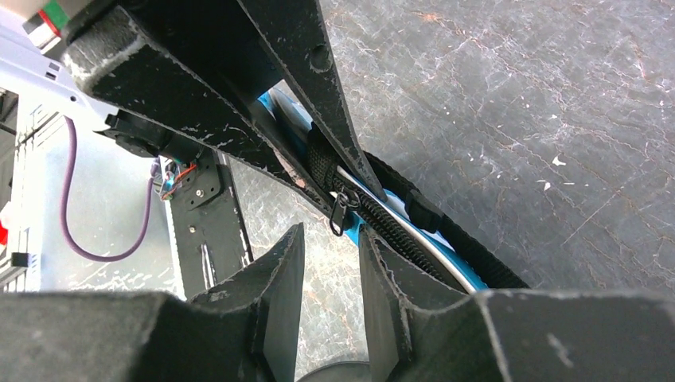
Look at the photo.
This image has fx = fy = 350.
Operator: Can you tell how far the surface at (387, 177) is from the camera?
Robot: 162 millimetres
Operator: Depth of the surface at (588, 221) minus depth of the surface at (419, 260)?
Robot: 163 millimetres
Operator: Say which is nearer to the lens: the surface at (320, 327) or the surface at (523, 316).
Robot: the surface at (523, 316)
Operator: From where this photo was taken, how far away is the surface at (117, 138)?
Robot: 417 millimetres
Operator: In this picture, how far from the camera is the surface at (462, 29)?
Robot: 397 millimetres
